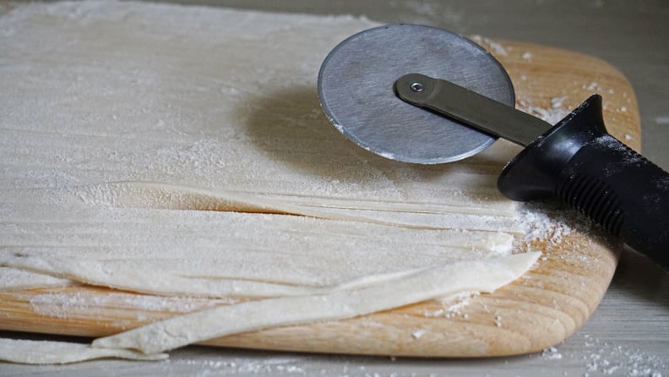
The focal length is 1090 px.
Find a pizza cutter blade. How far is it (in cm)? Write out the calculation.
Pixel: (394, 117)
Opposite edges: (318, 84), (513, 101)
Apparent span = sqrt((513 - 318)^2 + (101 - 84)^2) = 196 px
True span: about 8.2 cm
Depth = focal length * true span / apparent span = 1090 * 8.2 / 196 = 45.6 cm
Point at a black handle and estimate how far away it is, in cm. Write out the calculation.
Pixel: (595, 181)
Opposite edges: (533, 142), (668, 225)
Apparent span = sqrt((668 - 533)^2 + (225 - 142)^2) = 158 px
True span: about 6.2 cm
Depth = focal length * true span / apparent span = 1090 * 6.2 / 158 = 42.8 cm
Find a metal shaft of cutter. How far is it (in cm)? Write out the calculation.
Pixel: (470, 107)
Opposite edges: (396, 82), (543, 133)
Apparent span = sqrt((543 - 396)^2 + (133 - 82)^2) = 156 px
True span: about 6.3 cm
Depth = focal length * true span / apparent span = 1090 * 6.3 / 156 = 44.0 cm
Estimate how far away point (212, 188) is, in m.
0.45
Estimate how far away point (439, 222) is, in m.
0.44
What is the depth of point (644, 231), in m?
0.41
